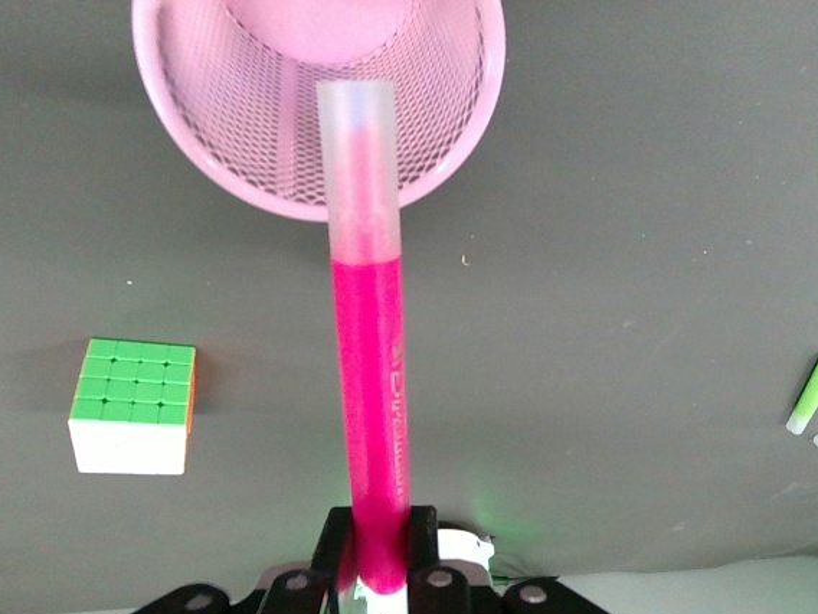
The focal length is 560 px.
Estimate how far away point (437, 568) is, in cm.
12.4
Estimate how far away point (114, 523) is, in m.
0.522
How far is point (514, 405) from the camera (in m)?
0.454
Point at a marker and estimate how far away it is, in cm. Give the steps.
Location: (372, 391)
Opposite edges: (337, 341), (404, 335)
Size in the image = √((404 - 337)² + (341 - 335)²) = 67 px
Physical size ≈ 1.5 cm
Distance = focal length × physical size / size in the image = 560 × 1.5 / 67 = 12.5 cm
